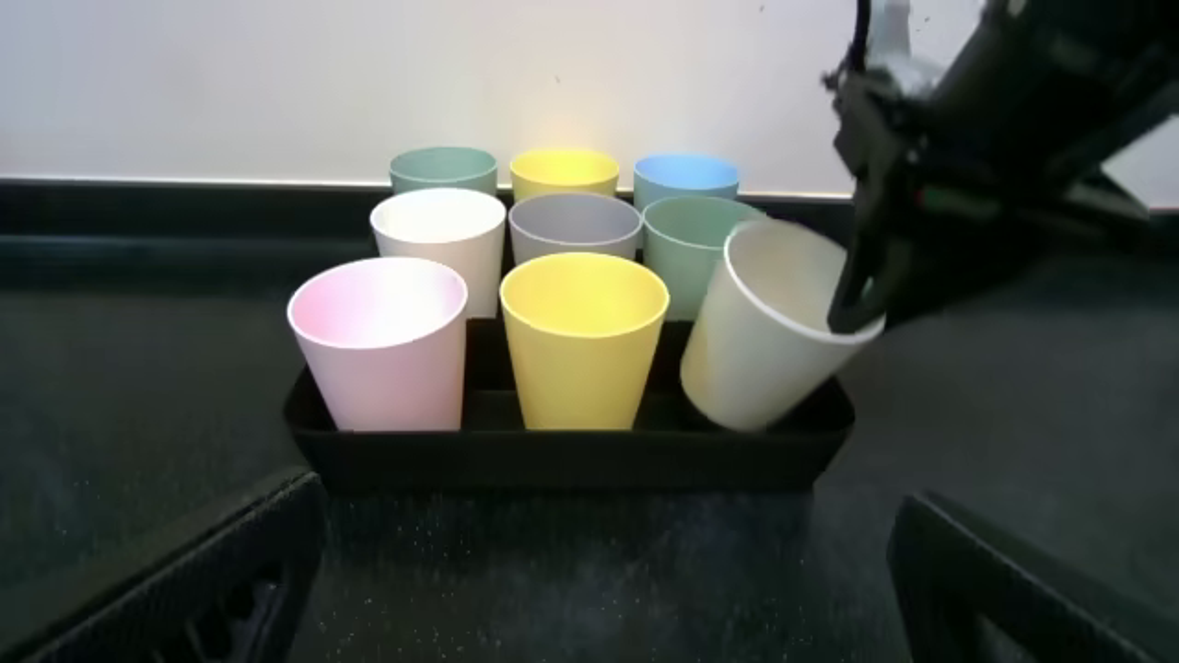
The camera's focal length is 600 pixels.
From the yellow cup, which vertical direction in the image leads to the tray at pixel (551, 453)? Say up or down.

down

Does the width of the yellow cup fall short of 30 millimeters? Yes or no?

no

